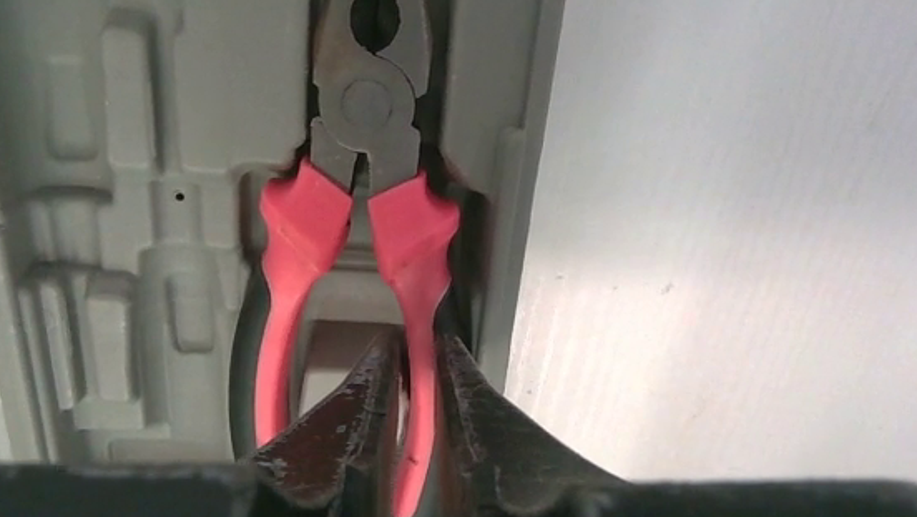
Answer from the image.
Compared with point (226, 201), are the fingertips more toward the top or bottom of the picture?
Bottom.

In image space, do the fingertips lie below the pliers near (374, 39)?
Yes.

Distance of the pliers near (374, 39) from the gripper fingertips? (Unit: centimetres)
About 7 centimetres.

